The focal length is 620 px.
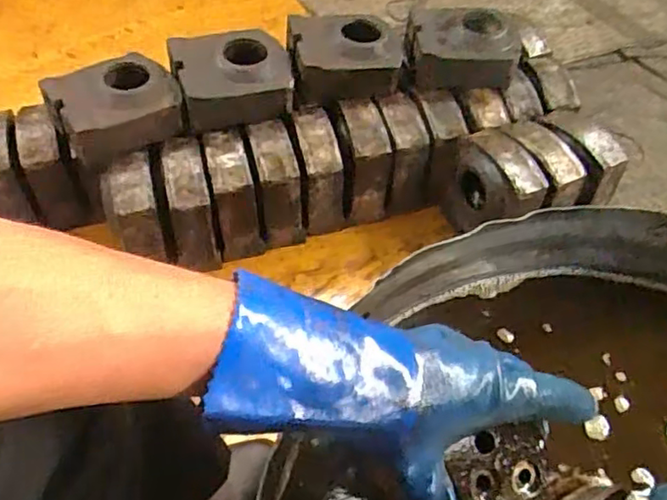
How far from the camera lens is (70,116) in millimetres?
943

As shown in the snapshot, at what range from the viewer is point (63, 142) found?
3.255ft

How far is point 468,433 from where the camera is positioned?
382 mm

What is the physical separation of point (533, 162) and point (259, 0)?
40.95 inches

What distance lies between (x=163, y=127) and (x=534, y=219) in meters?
0.62

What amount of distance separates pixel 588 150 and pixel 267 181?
51.7 centimetres

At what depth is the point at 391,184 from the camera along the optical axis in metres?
1.06

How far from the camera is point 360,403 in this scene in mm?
339

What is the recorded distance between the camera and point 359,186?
1062mm

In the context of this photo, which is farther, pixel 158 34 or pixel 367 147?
pixel 158 34

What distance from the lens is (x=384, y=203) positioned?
3.603 ft

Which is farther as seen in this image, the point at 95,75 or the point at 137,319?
the point at 95,75

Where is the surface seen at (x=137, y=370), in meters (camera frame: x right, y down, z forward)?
(-0.094, 0.058, 0.297)

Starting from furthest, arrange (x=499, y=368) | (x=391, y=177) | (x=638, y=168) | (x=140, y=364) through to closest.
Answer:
(x=638, y=168), (x=391, y=177), (x=499, y=368), (x=140, y=364)

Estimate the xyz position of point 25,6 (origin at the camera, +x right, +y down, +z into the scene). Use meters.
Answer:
(-0.794, -0.630, 1.609)

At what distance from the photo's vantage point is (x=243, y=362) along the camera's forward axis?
12.43 inches

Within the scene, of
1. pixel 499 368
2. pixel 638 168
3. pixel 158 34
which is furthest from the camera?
pixel 158 34

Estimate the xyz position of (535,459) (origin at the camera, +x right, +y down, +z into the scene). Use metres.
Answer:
(0.132, 0.137, 0.408)

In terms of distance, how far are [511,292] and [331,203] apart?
0.50 metres

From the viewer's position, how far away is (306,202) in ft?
3.40

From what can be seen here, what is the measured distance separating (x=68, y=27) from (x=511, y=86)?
3.563ft

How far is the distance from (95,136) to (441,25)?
2.055ft

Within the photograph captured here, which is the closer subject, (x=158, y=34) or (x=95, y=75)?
(x=95, y=75)
